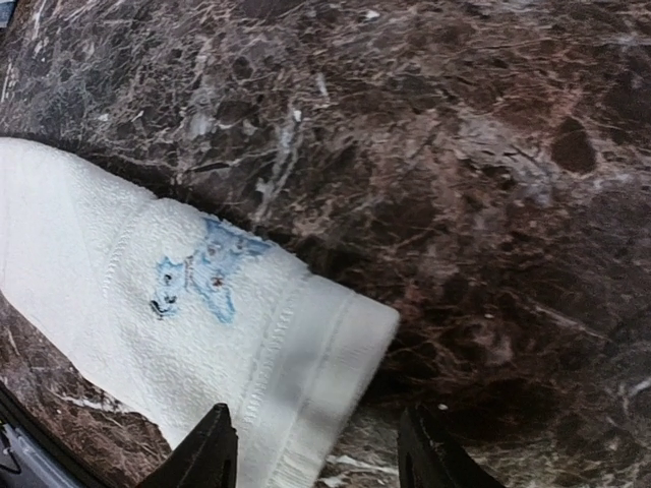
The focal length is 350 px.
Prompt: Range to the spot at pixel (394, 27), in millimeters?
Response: 99 mm.

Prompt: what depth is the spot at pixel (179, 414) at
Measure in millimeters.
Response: 118 mm.

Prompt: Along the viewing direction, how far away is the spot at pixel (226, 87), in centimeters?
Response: 12.2 cm.

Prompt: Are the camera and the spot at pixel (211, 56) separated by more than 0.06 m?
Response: Yep.

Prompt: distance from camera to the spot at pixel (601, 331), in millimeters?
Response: 85 mm.

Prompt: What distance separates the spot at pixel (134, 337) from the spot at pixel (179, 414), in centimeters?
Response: 3.5 cm.

